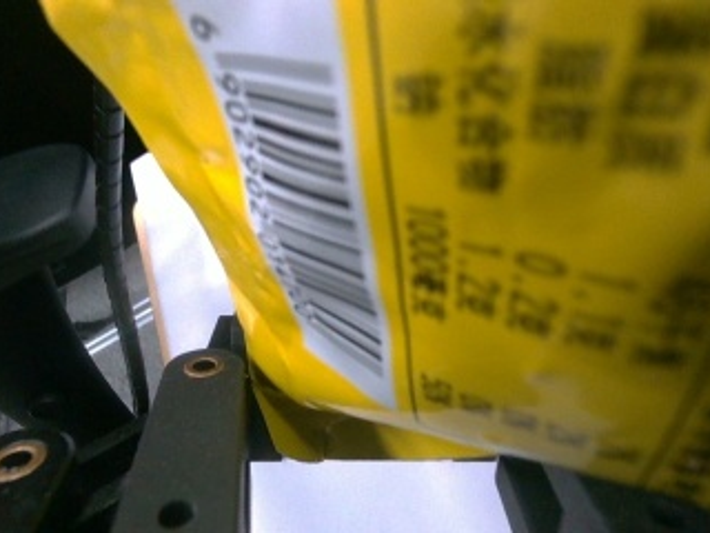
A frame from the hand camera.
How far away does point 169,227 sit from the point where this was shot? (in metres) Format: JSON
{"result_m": 0.283}

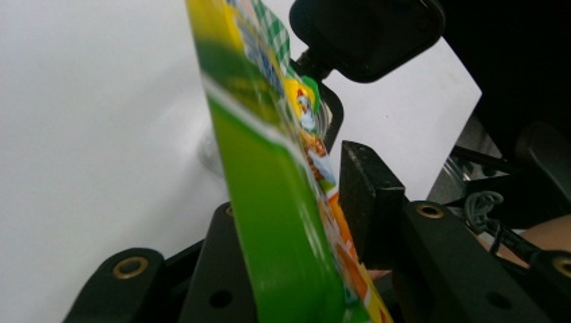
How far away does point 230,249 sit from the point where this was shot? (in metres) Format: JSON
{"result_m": 0.063}

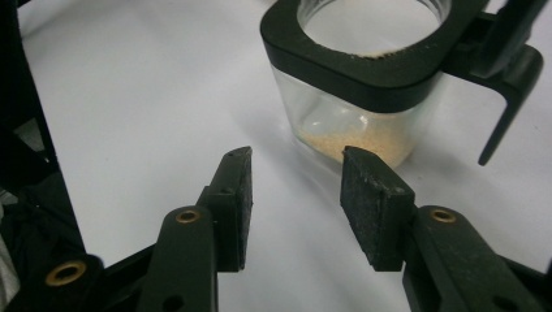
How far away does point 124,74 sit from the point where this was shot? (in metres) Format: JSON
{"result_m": 0.262}

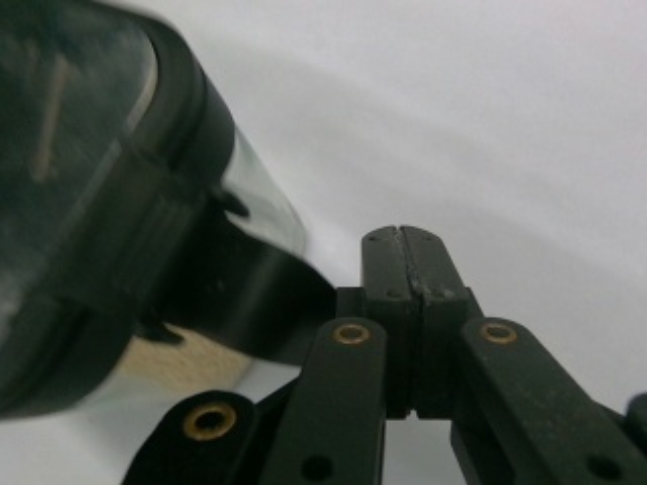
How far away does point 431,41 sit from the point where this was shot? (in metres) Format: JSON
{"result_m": 0.169}

